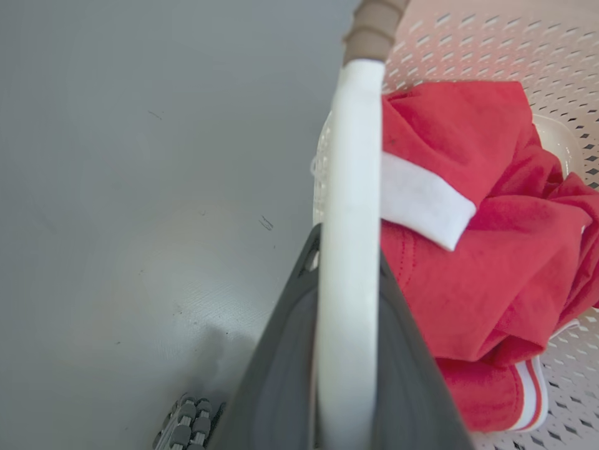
how far is the spot at pixel x=73, y=354 from the spot at pixel x=514, y=47 in real life
Use centimeters.

Approx. 32.3 centimetres.

What's the depth of the spot at pixel x=221, y=214 in this frame? Use centimeters.

Approx. 21.3 centimetres.

How far away does the spot at pixel x=73, y=354 sit from the point where this was shot? Use centimeters.

Approx. 21.2 centimetres.

How much distance separates the camera from the spot at pixel x=245, y=92? Use centimeters.

Approx. 20.5 centimetres.

